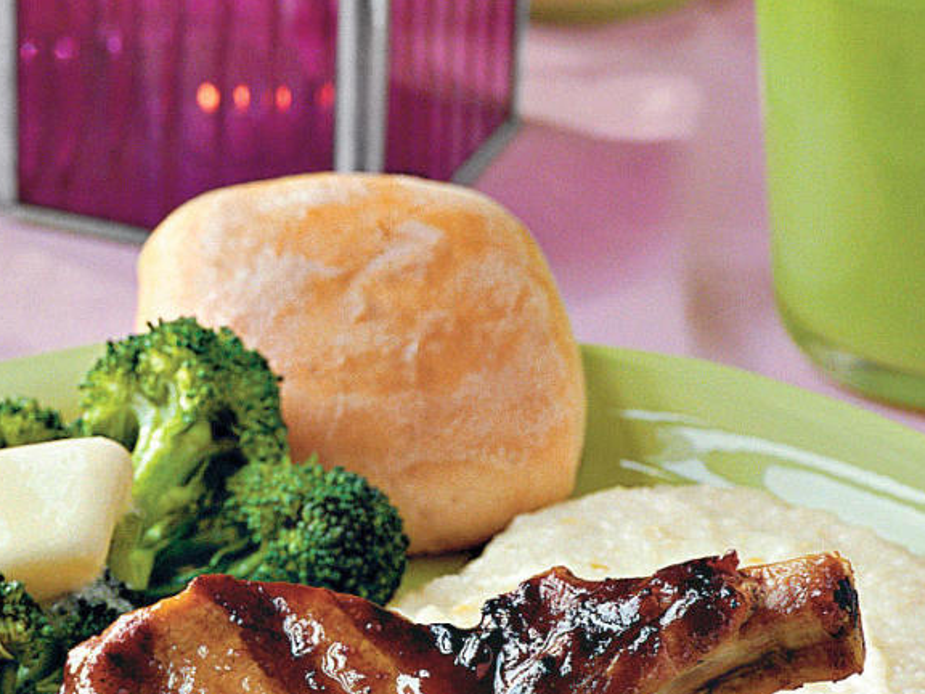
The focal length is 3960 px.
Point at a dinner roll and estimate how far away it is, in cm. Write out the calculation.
Location: (392, 334)
Opposite edges: (193, 201), (577, 469)
Apparent span = sqrt((577 - 193)**2 + (469 - 201)**2) = 468 px
Physical span ~ 8.7 cm
Depth = focal length * physical span / apparent span = 3960 * 8.7 / 468 = 73.6 cm
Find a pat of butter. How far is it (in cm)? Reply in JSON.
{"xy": [37, 513], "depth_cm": 68.0}
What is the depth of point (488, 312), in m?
0.740
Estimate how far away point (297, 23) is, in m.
0.817
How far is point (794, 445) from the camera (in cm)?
74.3
